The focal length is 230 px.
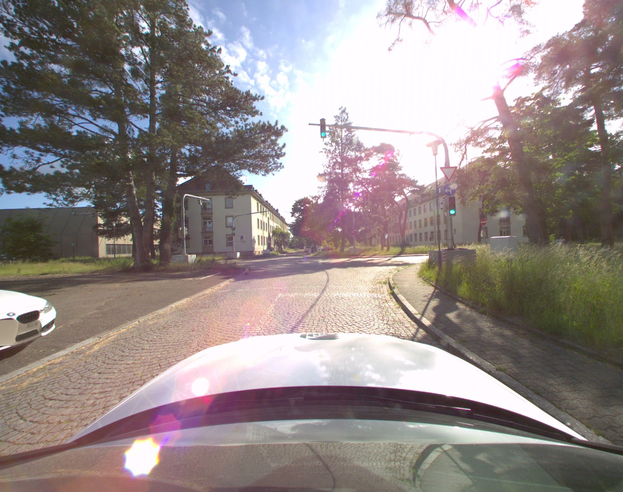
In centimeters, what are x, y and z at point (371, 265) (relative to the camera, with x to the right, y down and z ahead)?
(420, 155, 1747)

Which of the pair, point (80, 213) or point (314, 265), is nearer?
point (314, 265)

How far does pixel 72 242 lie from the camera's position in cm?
4311

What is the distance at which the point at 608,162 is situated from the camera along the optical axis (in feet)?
40.8

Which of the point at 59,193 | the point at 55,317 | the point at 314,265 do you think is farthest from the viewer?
the point at 314,265

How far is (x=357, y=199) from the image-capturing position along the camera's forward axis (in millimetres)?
36144

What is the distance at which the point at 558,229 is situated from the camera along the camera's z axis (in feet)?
256

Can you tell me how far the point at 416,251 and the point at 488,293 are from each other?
28506 mm

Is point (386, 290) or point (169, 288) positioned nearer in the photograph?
point (386, 290)

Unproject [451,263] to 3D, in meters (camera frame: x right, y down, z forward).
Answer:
(4.96, 0.68, 8.50)

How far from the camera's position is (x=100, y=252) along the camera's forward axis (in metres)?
43.9

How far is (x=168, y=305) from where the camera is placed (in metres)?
6.92

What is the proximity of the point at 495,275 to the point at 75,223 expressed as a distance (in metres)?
61.7

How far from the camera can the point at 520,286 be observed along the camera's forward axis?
15.1 feet

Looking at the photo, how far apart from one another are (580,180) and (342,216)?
992 inches

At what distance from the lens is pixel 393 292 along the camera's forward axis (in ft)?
24.8

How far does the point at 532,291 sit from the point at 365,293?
4.10m

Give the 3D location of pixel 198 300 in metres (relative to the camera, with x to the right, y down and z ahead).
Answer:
(-3.85, 1.81, 7.61)

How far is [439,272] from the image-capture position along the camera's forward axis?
330 inches

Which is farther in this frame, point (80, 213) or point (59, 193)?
point (80, 213)

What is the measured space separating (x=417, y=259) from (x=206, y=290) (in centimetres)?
1904

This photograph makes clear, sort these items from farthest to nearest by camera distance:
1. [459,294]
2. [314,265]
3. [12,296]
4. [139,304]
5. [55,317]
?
[314,265] → [139,304] → [459,294] → [55,317] → [12,296]

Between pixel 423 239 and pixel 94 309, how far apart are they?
6363cm
